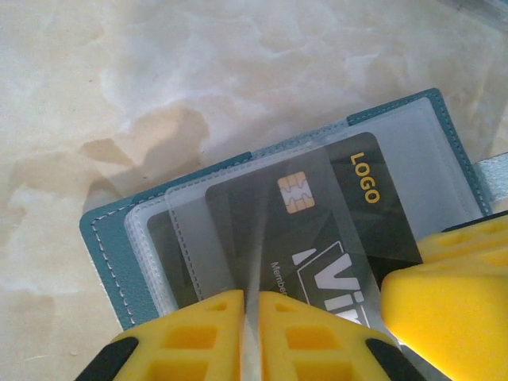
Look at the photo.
the card holder at <111, 255> gripper-relative location - left: 0.040 m, then up: 0.017 m, then forward: 0.003 m
the dark card at <317, 214> lateral side relative to the gripper - right
Up/down (gripper camera) from the gripper axis to the dark card at <317, 214> - up
